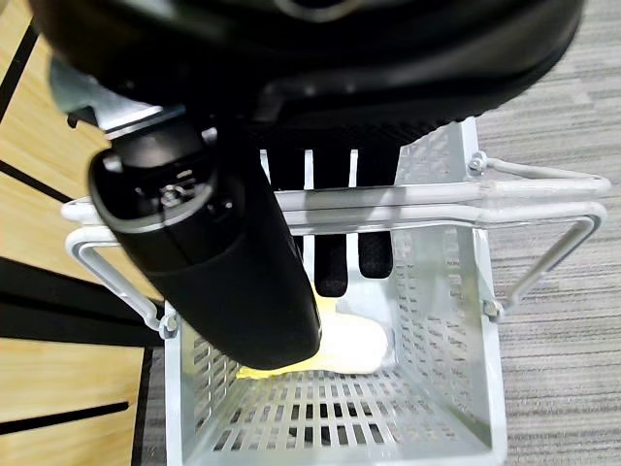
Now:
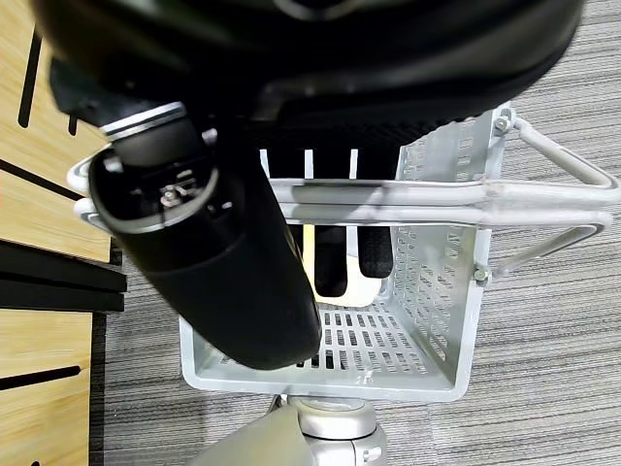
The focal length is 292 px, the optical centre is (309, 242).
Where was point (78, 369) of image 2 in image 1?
[127, 405]
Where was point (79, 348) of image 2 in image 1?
[130, 383]
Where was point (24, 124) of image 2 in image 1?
hidden
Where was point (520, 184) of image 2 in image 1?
moved
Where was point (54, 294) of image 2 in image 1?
[118, 330]
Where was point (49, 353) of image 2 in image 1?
[106, 388]
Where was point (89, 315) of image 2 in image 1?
[141, 350]
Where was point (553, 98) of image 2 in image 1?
[596, 159]
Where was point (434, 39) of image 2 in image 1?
on the gripper
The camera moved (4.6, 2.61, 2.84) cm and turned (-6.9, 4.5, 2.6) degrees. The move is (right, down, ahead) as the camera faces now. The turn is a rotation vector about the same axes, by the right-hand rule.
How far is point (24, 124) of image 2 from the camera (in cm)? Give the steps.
Same point in image 1: hidden, so can't triangulate
Estimated depth ≈ 48.7 cm
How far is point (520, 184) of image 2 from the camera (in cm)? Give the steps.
Same point in image 1: it moved, so can't triangulate
Estimated depth ≈ 9.5 cm
